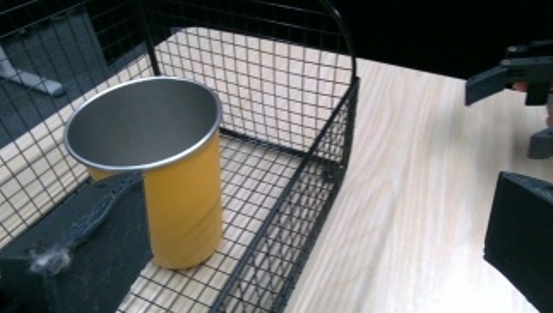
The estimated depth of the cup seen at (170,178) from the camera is 7.5 in.
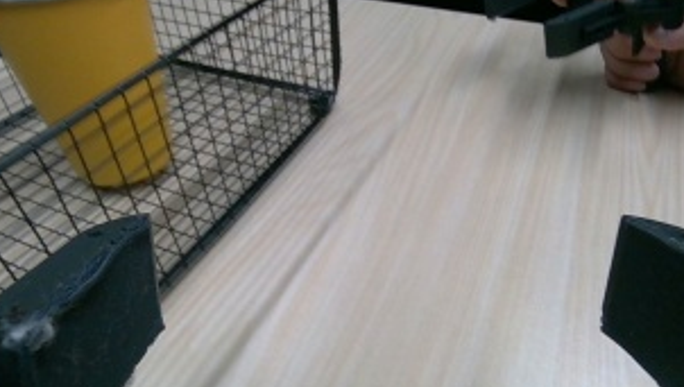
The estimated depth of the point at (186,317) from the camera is 8.9 in.
